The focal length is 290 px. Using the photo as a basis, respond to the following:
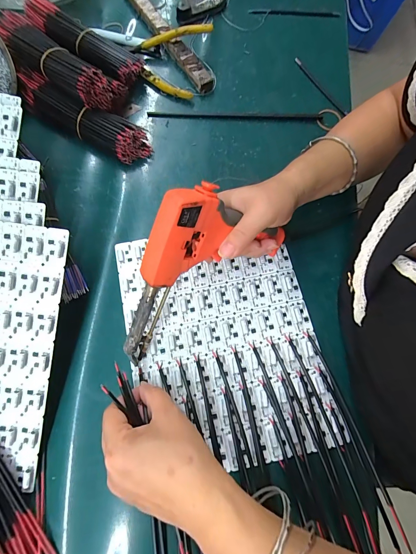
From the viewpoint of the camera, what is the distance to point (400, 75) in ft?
5.514

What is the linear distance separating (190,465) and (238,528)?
0.147 ft

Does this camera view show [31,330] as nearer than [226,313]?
Yes

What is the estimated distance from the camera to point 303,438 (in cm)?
31.8

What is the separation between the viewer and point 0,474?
0.278m

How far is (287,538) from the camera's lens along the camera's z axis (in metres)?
0.217

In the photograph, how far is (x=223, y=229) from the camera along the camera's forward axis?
0.264 m

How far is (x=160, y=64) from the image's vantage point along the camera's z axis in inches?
15.45

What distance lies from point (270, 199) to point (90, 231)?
0.212 meters

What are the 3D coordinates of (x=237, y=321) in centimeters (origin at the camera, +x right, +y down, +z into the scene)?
(3.1, 4.6, 33.4)

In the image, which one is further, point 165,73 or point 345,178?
point 165,73

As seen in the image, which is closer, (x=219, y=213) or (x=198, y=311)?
(x=219, y=213)

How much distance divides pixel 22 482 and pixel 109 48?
0.498m

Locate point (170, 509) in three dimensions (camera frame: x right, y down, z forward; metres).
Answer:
(-0.028, 0.159, 0.226)

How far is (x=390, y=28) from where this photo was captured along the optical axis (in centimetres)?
156.5

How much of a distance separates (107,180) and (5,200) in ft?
0.414

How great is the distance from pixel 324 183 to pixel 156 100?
25.4cm

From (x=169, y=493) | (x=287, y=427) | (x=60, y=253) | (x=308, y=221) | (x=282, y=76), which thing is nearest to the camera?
(x=169, y=493)

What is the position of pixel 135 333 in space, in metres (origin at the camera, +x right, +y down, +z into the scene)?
(-0.069, 0.051, 0.281)

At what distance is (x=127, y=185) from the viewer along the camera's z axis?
347 millimetres

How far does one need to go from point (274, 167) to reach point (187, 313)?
224mm

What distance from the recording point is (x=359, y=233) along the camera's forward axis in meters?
0.356

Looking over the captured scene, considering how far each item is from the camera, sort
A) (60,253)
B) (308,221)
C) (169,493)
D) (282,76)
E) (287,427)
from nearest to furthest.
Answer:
(169,493), (60,253), (287,427), (308,221), (282,76)
